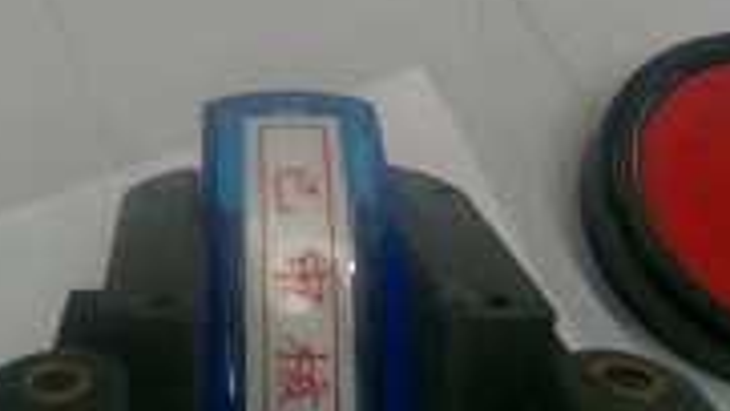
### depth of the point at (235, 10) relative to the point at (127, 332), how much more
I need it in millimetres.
Approx. 114 mm

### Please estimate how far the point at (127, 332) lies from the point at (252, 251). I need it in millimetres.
Approx. 18 mm

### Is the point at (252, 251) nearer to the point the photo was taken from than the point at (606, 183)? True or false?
True

